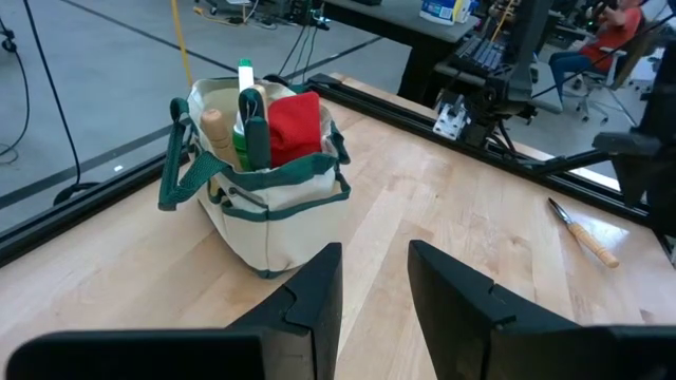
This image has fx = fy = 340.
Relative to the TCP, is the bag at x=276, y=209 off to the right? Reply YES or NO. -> NO.
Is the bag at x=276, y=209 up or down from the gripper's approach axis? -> Down.
